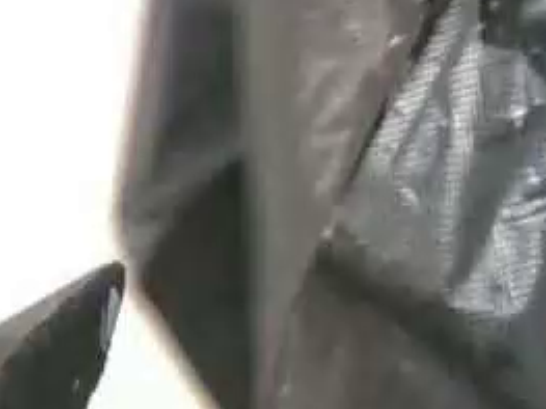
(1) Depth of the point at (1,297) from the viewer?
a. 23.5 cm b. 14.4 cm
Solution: a
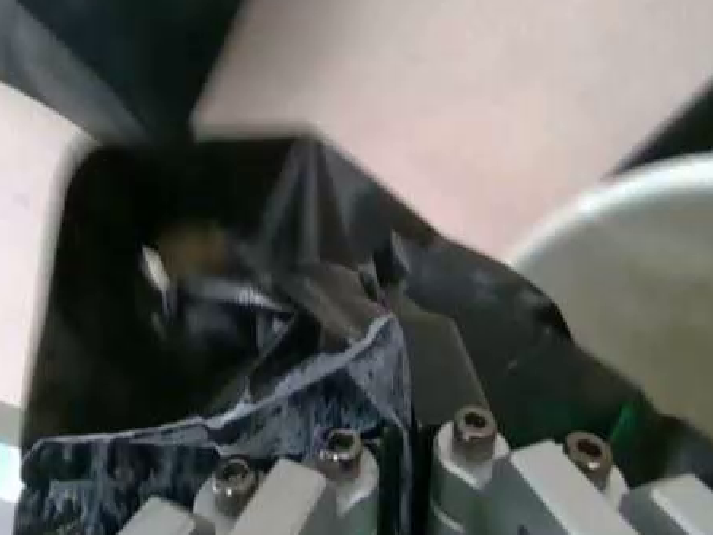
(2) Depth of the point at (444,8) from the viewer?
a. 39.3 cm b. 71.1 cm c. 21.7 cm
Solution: a
